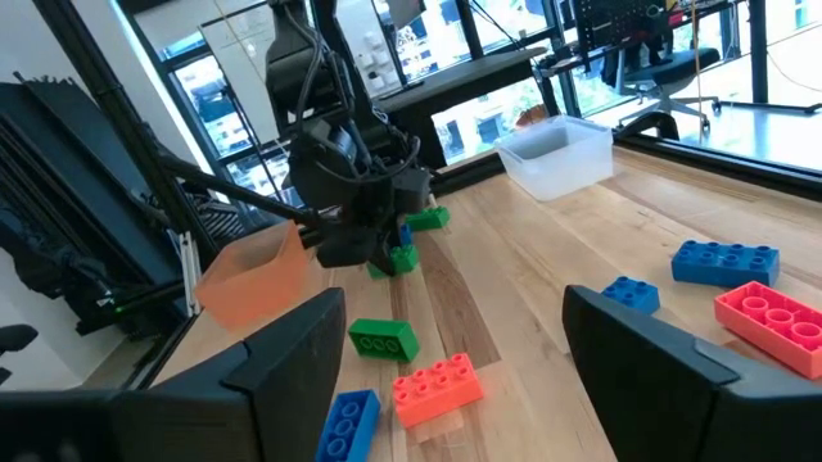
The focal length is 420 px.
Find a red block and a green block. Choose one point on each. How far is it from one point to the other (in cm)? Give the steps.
Red block: at (438, 389), depth ~ 31.0 cm
Green block: at (383, 339), depth ~ 38.5 cm
Difference in the image plane ~ 5.1 cm
Depth difference = 38.5 - 31.0 = 7.5 cm
Straight-line distance = sqrt(difference in the image plane**2 + depth difference**2) = sqrt(5.1**2 + 7.5**2) = 9.1 cm
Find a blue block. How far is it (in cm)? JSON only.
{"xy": [712, 263], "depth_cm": 32.6}
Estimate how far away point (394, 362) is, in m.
0.387
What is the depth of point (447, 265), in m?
0.521
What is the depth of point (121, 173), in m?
2.667
